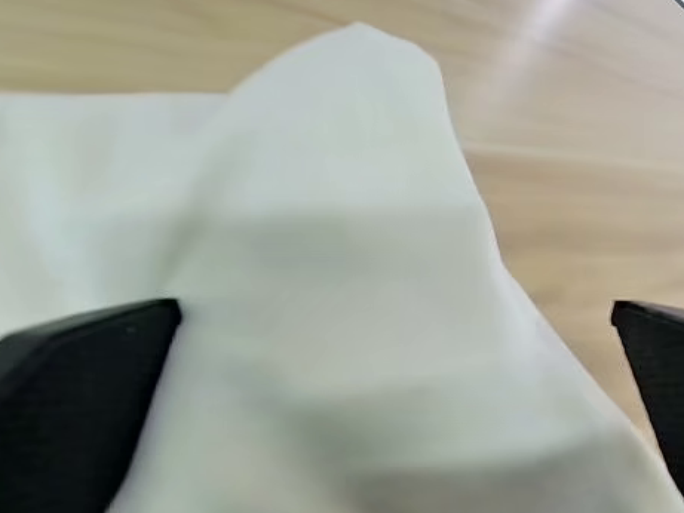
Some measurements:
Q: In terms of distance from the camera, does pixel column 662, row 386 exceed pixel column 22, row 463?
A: Yep.
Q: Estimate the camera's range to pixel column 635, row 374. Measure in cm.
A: 8.8 cm.
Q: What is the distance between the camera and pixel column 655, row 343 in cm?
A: 8.4 cm.
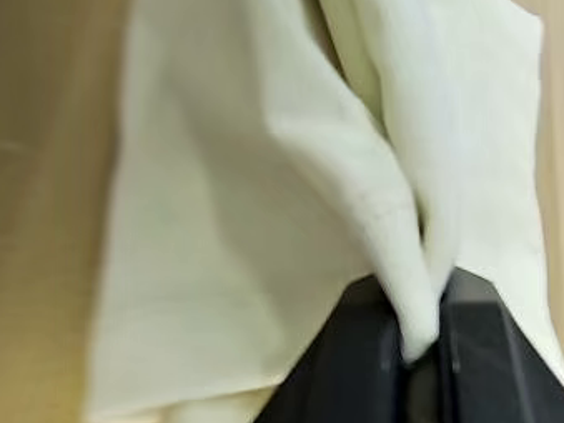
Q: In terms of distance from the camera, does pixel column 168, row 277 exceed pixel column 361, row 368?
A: Yep.
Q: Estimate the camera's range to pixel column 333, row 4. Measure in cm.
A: 9.6 cm.
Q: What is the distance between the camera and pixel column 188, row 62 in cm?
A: 13.6 cm.
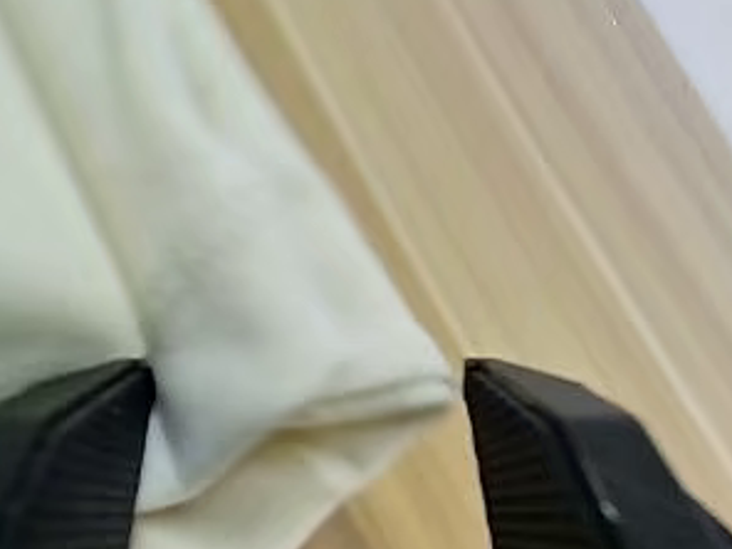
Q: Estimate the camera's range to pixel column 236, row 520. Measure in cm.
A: 9.5 cm.
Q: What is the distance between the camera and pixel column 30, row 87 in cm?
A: 9.8 cm.
